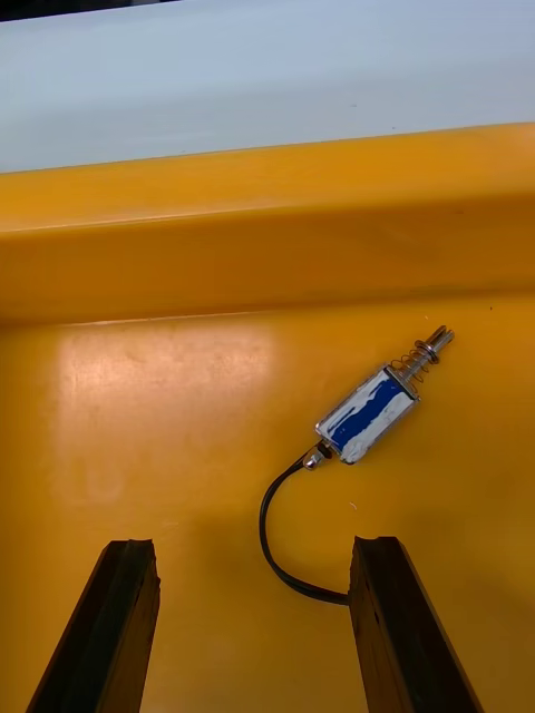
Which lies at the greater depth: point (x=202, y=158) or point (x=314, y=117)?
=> Point (x=314, y=117).
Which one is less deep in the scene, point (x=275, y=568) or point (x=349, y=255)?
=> Point (x=349, y=255).
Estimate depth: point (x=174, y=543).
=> 14.4cm.
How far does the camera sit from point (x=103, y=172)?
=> 9.3cm.
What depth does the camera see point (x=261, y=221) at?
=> 9.2cm.
